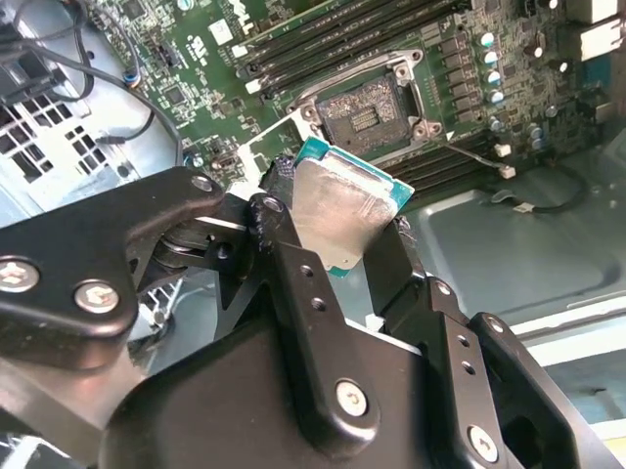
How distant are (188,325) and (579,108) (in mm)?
356

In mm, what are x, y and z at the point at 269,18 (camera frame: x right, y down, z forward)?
(-27, -142, 254)

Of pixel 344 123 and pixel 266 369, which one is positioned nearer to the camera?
pixel 266 369

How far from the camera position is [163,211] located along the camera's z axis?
8.6 centimetres

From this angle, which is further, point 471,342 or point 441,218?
point 441,218

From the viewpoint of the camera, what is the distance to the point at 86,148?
30.1 cm

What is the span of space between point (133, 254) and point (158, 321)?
0.846ft

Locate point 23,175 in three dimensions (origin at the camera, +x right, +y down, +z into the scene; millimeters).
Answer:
(-181, -36, 242)

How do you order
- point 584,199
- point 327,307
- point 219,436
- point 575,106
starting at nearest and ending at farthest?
point 219,436 < point 327,307 < point 584,199 < point 575,106

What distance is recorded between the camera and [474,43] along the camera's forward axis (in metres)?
0.26

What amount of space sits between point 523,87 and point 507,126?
2.9cm

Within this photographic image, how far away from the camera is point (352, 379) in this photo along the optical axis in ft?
0.21

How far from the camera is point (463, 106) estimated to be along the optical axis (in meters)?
0.28

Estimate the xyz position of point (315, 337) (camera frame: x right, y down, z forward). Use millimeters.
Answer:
(1, 19, 70)

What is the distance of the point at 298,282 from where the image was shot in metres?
0.08

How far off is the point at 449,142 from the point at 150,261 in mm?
261

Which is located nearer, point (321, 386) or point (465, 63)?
point (321, 386)

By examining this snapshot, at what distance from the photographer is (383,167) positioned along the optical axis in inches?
12.23

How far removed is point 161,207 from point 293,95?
0.22 m

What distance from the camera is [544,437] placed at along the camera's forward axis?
3.35 inches

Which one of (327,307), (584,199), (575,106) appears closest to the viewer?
(327,307)

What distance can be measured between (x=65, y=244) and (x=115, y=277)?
0.01 metres

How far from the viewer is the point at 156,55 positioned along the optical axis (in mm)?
269
